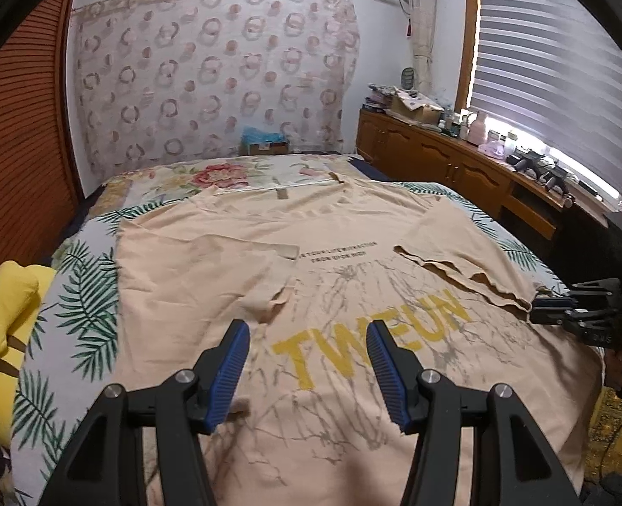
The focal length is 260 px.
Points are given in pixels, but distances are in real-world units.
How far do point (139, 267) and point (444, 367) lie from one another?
280mm

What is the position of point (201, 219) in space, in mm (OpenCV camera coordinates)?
(-135, -42, 301)

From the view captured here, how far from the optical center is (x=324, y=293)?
0.741 feet

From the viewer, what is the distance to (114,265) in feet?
0.750

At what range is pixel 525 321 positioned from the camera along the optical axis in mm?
205

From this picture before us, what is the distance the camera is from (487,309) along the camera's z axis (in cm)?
21.9

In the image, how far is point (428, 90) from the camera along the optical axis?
67.59 inches

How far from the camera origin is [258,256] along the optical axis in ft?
0.846

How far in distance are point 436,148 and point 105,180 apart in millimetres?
2461

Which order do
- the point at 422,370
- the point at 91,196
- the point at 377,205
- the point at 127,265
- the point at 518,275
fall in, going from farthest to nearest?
the point at 91,196, the point at 377,205, the point at 518,275, the point at 127,265, the point at 422,370

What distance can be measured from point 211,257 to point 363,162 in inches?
56.11

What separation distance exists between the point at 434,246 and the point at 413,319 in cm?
13.2

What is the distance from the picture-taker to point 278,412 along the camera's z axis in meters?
0.135

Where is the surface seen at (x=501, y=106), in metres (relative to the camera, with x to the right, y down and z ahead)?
(1.334, -1.029, 1.247)

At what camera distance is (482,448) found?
0.049 meters

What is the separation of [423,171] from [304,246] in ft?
5.273

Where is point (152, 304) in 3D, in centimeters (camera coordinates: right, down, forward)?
(-13.3, 4.3, 18.9)

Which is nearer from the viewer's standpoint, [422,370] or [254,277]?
[422,370]

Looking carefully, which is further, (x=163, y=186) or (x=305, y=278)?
(x=163, y=186)

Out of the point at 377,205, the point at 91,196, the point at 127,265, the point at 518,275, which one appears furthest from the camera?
the point at 91,196

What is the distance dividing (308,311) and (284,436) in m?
0.104

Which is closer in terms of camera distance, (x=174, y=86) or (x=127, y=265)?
(x=127, y=265)

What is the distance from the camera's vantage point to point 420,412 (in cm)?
6.2
